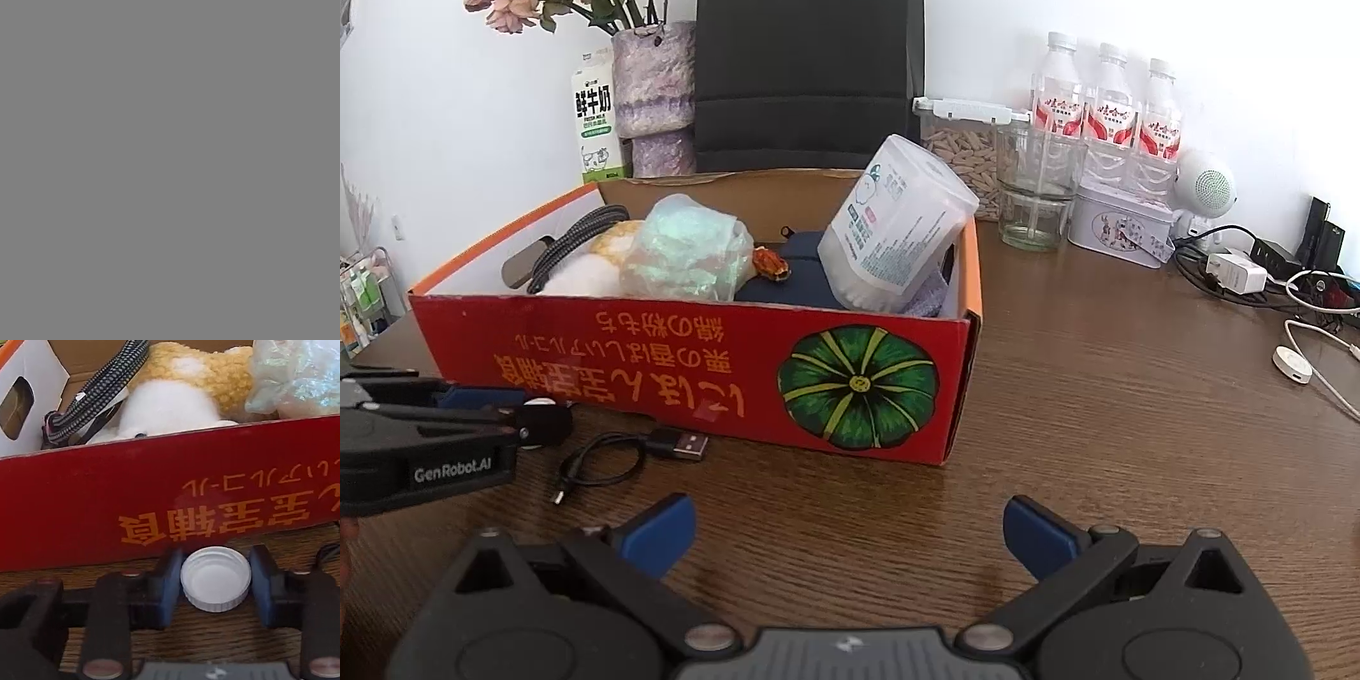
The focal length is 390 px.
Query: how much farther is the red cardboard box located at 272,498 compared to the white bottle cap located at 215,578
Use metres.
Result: Relative to the white bottle cap located at 215,578, the red cardboard box located at 272,498 is further back by 0.022 meters.
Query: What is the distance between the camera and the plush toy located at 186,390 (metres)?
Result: The z-distance from the camera to the plush toy located at 186,390 is 0.195 meters.
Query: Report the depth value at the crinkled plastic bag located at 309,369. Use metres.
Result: Looking through the camera, the crinkled plastic bag located at 309,369 is about 0.160 meters away.
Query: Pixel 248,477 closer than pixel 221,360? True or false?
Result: True.
